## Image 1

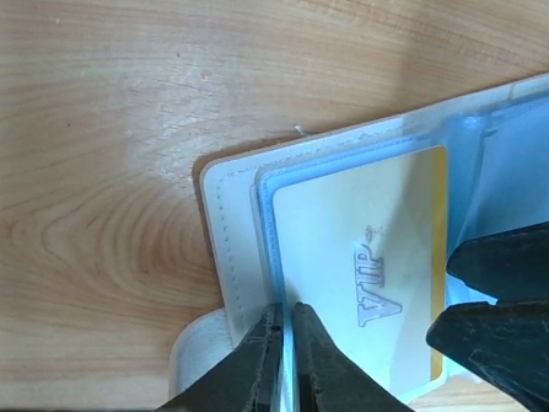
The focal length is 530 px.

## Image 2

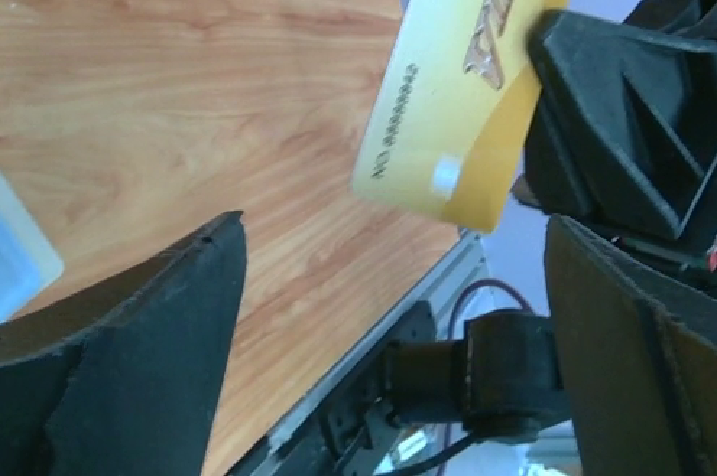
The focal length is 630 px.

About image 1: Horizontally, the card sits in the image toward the right.
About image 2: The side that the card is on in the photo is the right.
